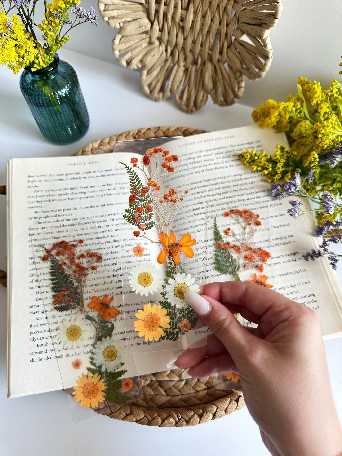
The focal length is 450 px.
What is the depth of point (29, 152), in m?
0.47
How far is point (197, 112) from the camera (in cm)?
50.1
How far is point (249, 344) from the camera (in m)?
0.32
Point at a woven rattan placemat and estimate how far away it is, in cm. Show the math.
Position in the image: (167, 384)
Endpoints: (133, 131), (179, 425)
Size in pixels = √((179 − 133)² + (425 − 131)²) = 298 px
Real size ≈ 25.5 cm
Depth = focal length × real size ÷ size in pixels = 450 × 25.5 ÷ 298 = 38.5 cm
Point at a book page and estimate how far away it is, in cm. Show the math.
Position in the image: (26, 285)
Endpoints: (35, 392), (75, 157)
Size in pixels = √((75 − 35)² + (392 − 157)²) = 238 px
Real size ≈ 21.9 cm
Depth = focal length × real size ÷ size in pixels = 450 × 21.9 ÷ 238 = 41.4 cm
